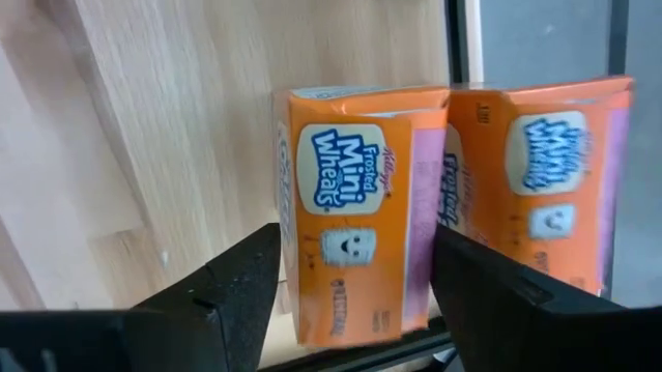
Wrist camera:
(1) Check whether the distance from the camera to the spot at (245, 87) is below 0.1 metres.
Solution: no
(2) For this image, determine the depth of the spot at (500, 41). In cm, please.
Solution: 111.8 centimetres
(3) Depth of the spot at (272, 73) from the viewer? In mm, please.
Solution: 190 millimetres
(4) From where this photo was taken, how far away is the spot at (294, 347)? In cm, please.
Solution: 28.7 centimetres
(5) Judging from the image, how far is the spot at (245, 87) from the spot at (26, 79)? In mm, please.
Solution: 142 millimetres
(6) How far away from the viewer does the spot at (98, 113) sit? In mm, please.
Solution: 218 millimetres
